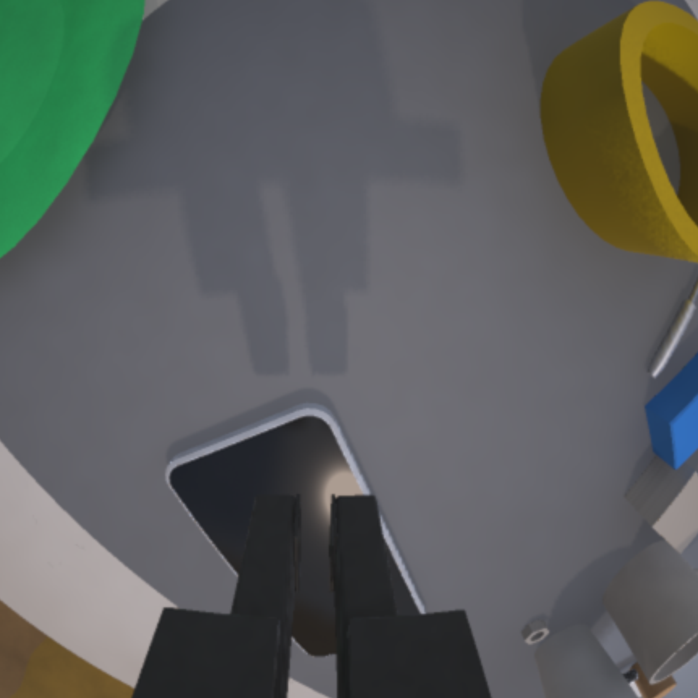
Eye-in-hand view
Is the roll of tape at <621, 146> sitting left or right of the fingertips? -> Right.
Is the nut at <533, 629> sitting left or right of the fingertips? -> Right.
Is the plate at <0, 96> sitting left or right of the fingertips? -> Left.
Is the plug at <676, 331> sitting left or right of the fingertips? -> Right.
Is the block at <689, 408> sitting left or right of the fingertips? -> Right.
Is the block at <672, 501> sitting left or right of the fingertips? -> Right.
